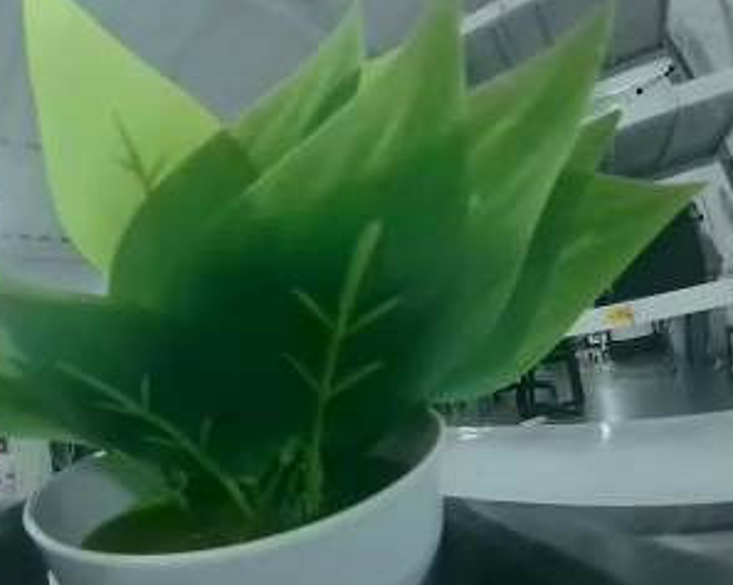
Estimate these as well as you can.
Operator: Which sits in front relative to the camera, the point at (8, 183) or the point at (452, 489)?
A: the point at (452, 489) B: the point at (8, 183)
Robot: A
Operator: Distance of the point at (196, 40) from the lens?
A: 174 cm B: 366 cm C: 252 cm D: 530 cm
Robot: A
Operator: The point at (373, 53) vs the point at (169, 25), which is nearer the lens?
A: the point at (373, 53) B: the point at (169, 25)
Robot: B
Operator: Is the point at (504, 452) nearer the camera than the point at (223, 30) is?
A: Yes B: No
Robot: A
